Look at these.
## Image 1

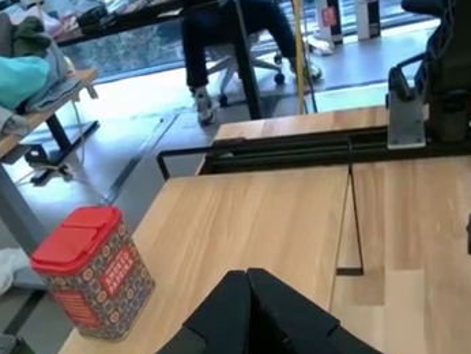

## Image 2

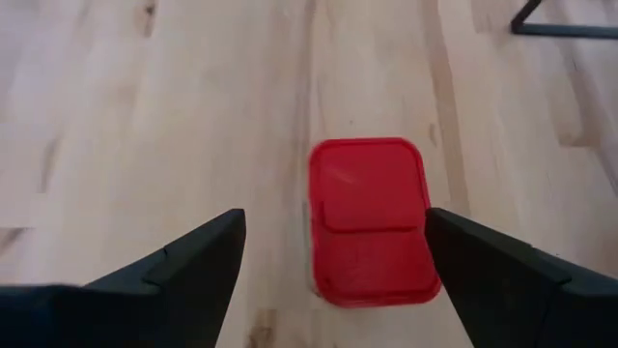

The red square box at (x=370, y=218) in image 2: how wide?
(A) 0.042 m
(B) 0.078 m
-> A
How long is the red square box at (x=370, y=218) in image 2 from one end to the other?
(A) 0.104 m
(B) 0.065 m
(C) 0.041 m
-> B
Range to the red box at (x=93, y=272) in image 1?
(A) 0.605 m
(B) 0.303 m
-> B
